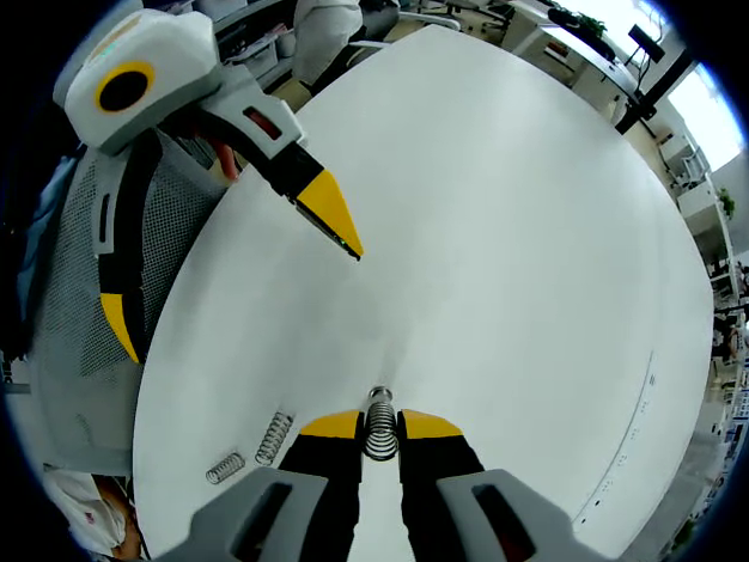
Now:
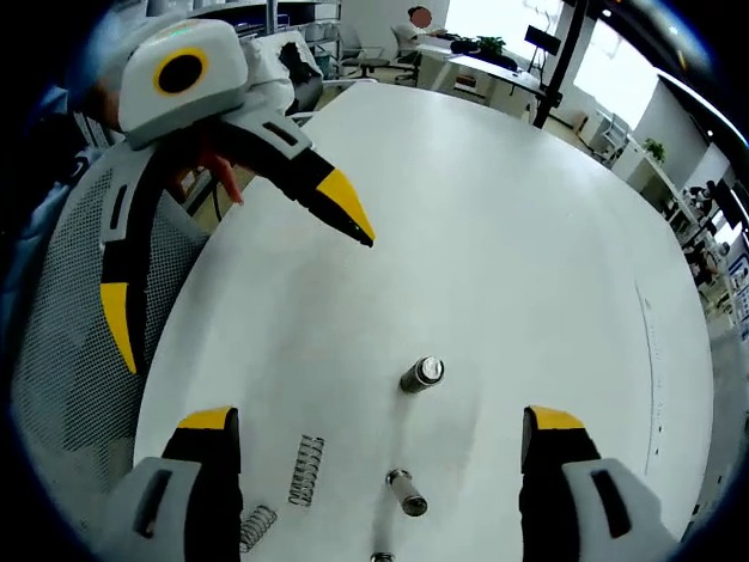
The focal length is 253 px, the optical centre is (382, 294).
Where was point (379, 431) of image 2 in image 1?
hidden
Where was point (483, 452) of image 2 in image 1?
hidden
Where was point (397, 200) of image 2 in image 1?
[429, 188]
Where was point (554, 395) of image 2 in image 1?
[508, 443]
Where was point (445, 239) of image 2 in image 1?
[466, 252]
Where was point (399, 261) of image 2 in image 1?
[406, 267]
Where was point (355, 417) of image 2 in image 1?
[320, 409]
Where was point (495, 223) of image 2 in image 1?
[531, 244]
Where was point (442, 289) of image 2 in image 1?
[440, 311]
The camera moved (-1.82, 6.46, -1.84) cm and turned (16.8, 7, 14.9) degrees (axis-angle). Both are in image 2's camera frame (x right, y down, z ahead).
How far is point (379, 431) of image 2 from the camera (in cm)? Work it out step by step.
Same point in image 1: hidden, so can't triangulate
Depth by eye: about 15.3 cm
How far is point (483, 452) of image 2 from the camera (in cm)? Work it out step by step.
Same point in image 1: hidden, so can't triangulate
Depth by eye: about 14.8 cm
